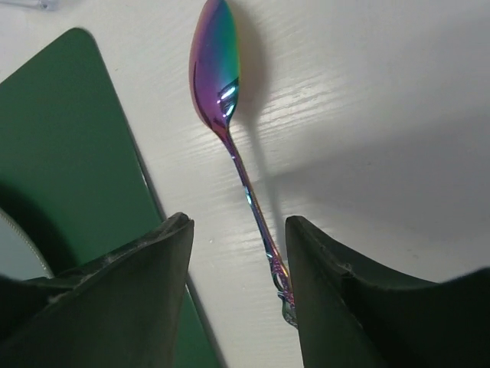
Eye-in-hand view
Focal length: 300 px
Along the gripper's pointing direction, the plate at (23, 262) lies ahead of the fingertips by four centimetres.
In the pointing direction, the distance still to close between the jaws and the iridescent spoon is five centimetres.
Compared with the jaws, the plate is off to the left.
Taken left-right from the claw, the iridescent spoon is located one centimetre to the left.
